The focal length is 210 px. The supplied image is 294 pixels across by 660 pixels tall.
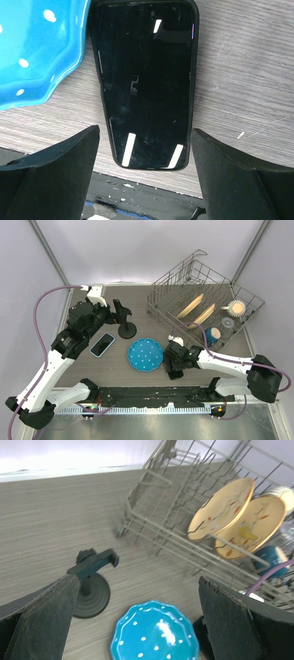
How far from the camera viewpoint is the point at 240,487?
0.53 meters

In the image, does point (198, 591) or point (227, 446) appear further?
point (227, 446)

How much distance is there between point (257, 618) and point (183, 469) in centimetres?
77.9

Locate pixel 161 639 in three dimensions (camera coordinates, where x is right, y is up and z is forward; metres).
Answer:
(0.032, -0.202, 0.467)

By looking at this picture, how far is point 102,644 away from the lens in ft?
1.44

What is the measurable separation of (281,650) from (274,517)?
507 mm

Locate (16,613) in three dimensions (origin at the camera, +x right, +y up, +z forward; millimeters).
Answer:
(-48, -24, 75)

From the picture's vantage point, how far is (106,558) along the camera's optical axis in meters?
0.31

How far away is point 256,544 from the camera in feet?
1.59

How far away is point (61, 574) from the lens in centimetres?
48.5

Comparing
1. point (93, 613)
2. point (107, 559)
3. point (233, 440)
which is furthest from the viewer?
point (233, 440)

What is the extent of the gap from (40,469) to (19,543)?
0.27m

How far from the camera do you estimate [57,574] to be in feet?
1.59

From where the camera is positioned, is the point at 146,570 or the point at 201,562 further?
the point at 201,562

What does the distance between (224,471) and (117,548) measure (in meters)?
0.57

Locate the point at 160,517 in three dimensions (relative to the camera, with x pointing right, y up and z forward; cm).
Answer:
(4.1, 9.8, 64.2)

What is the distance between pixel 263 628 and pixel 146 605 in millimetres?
426

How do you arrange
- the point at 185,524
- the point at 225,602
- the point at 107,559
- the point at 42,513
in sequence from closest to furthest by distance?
1. the point at 225,602
2. the point at 107,559
3. the point at 42,513
4. the point at 185,524

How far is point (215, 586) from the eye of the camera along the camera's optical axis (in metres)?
0.12

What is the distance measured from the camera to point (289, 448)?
71.7cm

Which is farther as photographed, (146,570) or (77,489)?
(77,489)

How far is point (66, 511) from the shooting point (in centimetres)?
56.8

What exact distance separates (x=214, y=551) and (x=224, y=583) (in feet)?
0.33
